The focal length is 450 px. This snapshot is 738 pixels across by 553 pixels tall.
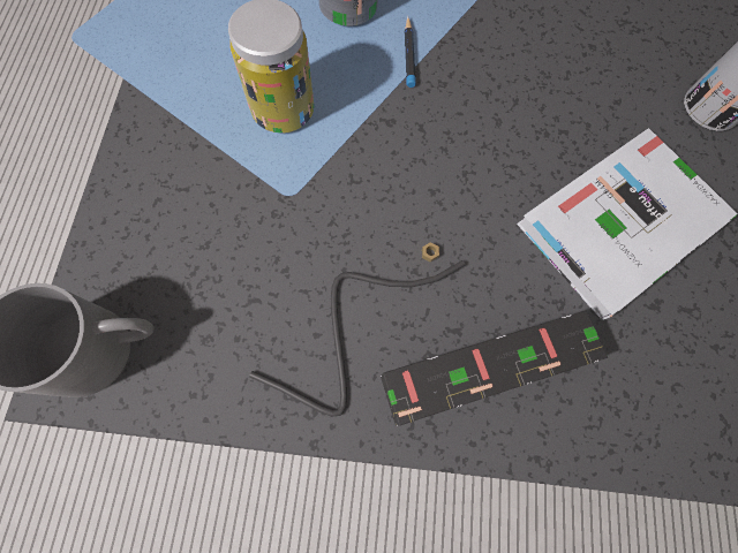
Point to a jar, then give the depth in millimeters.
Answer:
[272, 63], 407 millimeters

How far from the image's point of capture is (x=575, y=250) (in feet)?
1.482

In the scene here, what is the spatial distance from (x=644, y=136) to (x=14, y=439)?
145.4 centimetres

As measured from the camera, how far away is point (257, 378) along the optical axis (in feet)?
1.361

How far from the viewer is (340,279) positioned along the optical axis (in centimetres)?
44.9

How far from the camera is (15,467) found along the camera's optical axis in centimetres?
110.5

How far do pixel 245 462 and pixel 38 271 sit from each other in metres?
0.789

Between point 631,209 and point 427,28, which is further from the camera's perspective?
point 427,28

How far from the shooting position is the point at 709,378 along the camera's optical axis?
17.22 inches

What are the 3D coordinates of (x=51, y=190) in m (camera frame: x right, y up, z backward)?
(-0.941, 0.254, -1.338)

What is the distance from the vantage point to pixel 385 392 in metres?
0.416

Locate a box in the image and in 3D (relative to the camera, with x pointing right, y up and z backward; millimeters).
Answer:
(491, 368), at (108, -81, -397)

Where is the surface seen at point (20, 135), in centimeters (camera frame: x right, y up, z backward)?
(-107.5, 43.5, -139.2)

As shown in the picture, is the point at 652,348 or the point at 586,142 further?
the point at 586,142

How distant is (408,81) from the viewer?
521mm

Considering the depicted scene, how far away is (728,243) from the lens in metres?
0.484

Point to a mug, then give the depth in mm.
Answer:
(53, 336), 422 mm

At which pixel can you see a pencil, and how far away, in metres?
(409, 54), 0.533 metres

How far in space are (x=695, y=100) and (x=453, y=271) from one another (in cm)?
35.2

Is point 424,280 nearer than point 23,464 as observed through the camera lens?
Yes

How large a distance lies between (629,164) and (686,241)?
99 mm
